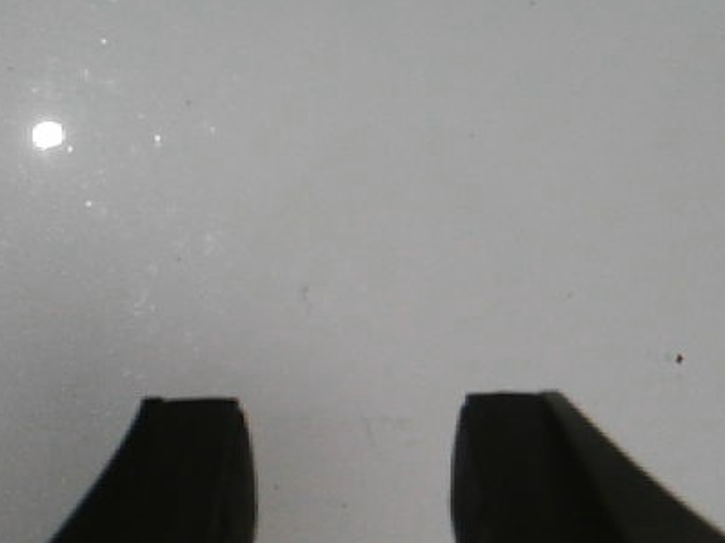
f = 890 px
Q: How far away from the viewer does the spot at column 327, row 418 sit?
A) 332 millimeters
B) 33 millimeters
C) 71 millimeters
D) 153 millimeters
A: A)
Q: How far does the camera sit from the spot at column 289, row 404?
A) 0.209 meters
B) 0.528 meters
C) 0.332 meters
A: C)
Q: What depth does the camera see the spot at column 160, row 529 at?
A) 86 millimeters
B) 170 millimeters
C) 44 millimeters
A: A)
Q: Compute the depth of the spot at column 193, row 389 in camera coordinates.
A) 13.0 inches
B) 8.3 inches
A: A)
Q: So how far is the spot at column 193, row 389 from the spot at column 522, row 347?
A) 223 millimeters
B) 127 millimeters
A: B)
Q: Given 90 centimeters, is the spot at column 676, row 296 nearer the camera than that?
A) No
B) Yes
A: B)
